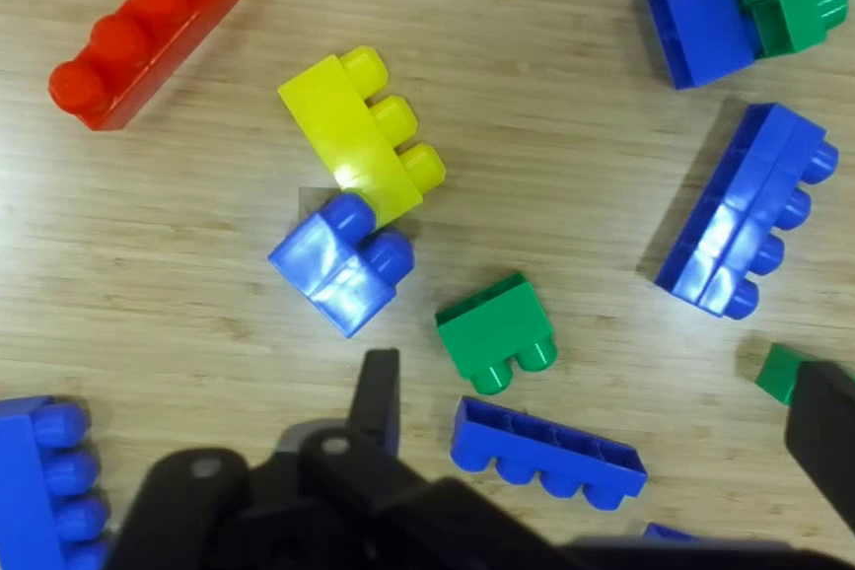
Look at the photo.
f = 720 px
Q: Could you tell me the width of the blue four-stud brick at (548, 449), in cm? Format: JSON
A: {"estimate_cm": 4.2}
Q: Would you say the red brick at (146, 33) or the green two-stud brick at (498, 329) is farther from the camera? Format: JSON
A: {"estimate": "green two-stud brick"}
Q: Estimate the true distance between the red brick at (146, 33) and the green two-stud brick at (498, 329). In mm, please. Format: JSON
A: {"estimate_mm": 245}
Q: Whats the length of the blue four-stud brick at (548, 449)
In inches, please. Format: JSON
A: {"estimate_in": 5.1}
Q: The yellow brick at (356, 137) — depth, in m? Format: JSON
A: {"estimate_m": 0.398}
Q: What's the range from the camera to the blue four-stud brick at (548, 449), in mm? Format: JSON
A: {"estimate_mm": 455}
